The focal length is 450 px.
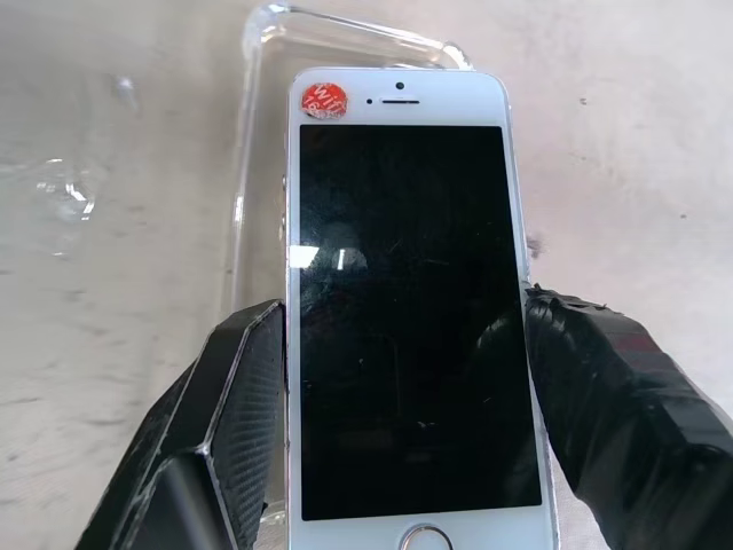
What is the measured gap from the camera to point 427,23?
0.433 feet

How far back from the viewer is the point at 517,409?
3.74 inches

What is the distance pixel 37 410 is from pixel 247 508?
0.06 meters

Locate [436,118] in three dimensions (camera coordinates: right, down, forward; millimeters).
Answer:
(19, -38, 110)

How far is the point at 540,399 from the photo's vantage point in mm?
94

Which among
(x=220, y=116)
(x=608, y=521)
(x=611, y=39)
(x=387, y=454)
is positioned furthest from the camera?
(x=611, y=39)

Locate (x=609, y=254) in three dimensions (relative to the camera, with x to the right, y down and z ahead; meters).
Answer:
(0.071, -0.006, 0.128)

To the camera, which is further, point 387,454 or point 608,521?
point 387,454

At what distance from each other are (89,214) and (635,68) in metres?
0.17

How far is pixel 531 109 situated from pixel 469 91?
0.103 feet

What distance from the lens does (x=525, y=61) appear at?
136 mm

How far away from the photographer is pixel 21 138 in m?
0.10

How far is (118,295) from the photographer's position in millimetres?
101

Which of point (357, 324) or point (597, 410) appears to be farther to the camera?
point (357, 324)

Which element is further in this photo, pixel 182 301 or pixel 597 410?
pixel 182 301

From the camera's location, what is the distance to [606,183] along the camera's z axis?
13.3cm

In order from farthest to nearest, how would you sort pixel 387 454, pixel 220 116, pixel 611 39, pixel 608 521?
pixel 611 39 > pixel 220 116 > pixel 387 454 > pixel 608 521

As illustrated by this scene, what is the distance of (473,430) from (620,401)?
36 mm

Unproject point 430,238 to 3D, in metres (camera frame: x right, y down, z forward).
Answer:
(0.016, -0.008, 0.103)

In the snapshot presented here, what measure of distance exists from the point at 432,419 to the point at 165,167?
0.09m

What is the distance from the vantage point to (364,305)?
3.87 inches

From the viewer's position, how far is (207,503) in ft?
0.19
